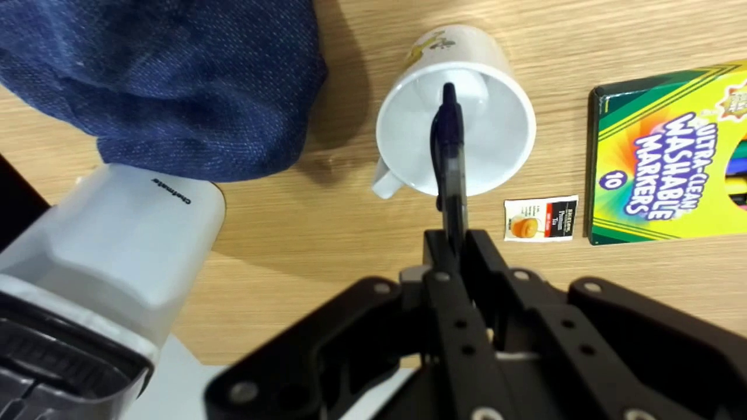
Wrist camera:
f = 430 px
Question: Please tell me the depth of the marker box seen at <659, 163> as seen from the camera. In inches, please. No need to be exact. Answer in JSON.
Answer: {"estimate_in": 13}

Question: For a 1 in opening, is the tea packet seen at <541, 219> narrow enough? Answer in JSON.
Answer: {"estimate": false}

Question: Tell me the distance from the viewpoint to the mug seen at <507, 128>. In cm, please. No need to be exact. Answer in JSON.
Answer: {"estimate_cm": 26}

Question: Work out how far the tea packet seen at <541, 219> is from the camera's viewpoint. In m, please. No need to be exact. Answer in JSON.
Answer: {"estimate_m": 0.41}

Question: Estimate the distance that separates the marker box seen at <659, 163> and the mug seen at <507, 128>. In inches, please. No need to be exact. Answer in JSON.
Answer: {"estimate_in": 6}

